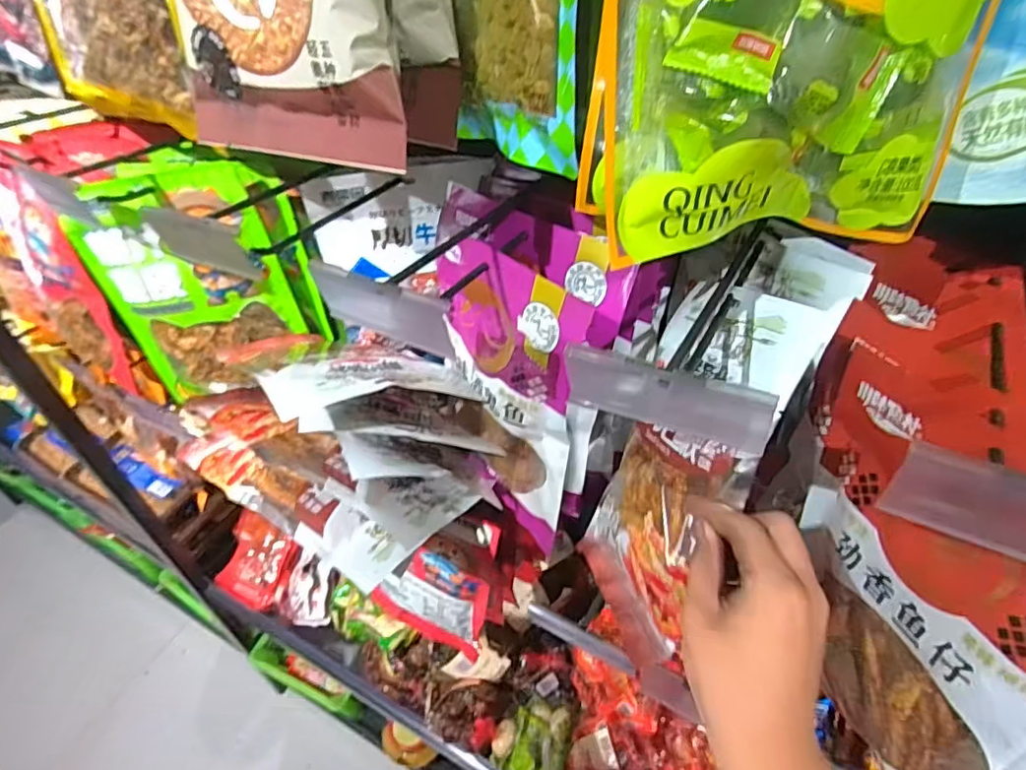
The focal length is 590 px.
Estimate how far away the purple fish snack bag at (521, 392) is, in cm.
50.3
